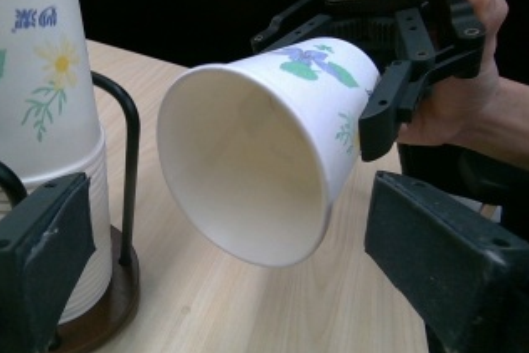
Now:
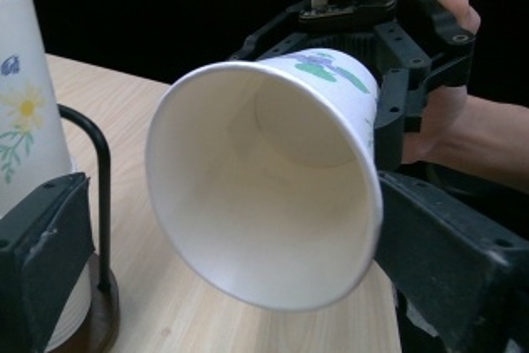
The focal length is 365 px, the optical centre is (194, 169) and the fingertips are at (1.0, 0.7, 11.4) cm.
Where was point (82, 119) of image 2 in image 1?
[113, 86]
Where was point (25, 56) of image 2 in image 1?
[63, 9]
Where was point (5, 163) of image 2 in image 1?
[38, 120]
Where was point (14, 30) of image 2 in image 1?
out of view
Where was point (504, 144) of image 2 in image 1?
out of view
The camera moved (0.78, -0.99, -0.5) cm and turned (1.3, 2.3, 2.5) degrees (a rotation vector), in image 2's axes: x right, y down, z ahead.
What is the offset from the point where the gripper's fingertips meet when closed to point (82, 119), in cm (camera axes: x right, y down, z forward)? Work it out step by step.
Same point in image 1: (113, 86)
Lens distortion: small
Without the rotation = (113, 86) rotated by (-1.3, -2.3, -2.5) degrees = (95, 98)
Disparity in y = 98 - 119 = -21 px
Pixels from centre = 98 - 169 = -71 px
Depth = (focal length * move down - pixels from centre * move ahead) / disparity = (365 * (-0.99) - (-71) * (-0.5)) / (-21) = (-361.35 - 35.5) / (-21) = -396.85 / (-21) = 18.9 cm
Right of the camera = (x - centre x) * depth / focal length = (82 - 194) * 18.9 / 365 = -5.8 cm
Down from the camera = (y - centre y) * depth / focal length = (119 - 169) * 18.9 / 365 = -2.6 cm
From the fingertips = (right, down, depth) - fingertips = (-5.8, -2.6, 18.9) - (1.0, 0.7, 11.4) = (-6.8, -3.3, 7.5) cm
Would the fingertips close on that exact spot? no
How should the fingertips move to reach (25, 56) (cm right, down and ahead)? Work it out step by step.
Same point in image 1: (63, 9)
Lens distortion: small
Without the rotation = (63, 9) rotated by (-1.3, -2.3, -2.5) degrees = (41, 23)
Disparity in y = 23 - 56 = -33 px
Pixels from centre = 23 - 169 = -146 px
Depth = (focal length * move down - pixels from centre * move ahead) / disparity = (365 * (-0.99) - (-146) * (-0.5)) / (-33) = (-361.35 - 73) / (-33) = -434.35 / (-33) = 13.2 cm
Right of the camera = (x - centre x) * depth / focal length = (25 - 194) * 13.2 / 365 = -6.1 cm
Down from the camera = (y - centre y) * depth / focal length = (56 - 169) * 13.2 / 365 = -4.1 cm
From the fingertips = (right, down, depth) - fingertips = (-6.1, -4.1, 13.2) - (1.0, 0.7, 11.4) = (-7.1, -4.8, 1.8) cm
Would the fingertips close on that exact spot? no
